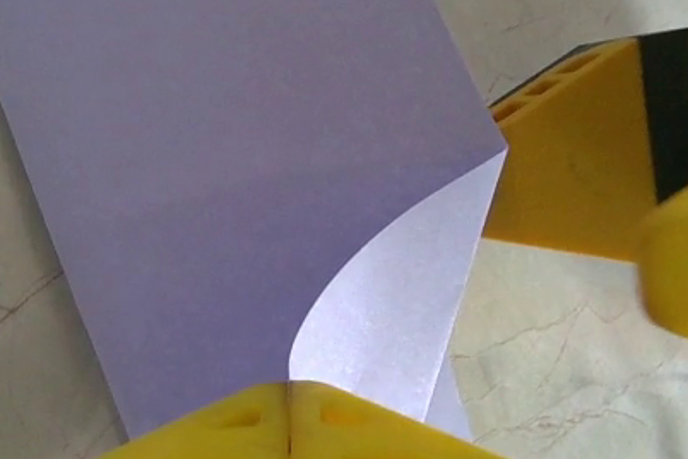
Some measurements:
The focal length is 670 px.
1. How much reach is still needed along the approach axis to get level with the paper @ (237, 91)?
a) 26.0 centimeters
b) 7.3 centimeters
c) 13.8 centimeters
b
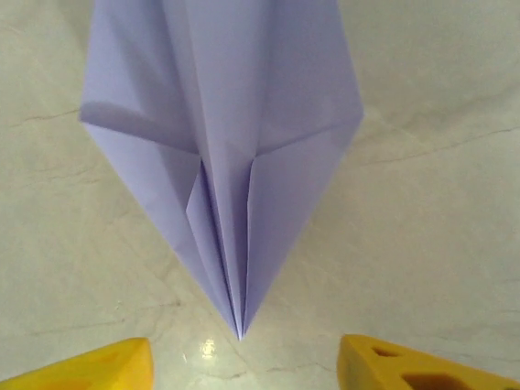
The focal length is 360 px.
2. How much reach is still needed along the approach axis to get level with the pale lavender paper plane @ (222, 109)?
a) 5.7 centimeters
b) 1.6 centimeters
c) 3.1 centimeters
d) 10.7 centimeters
d
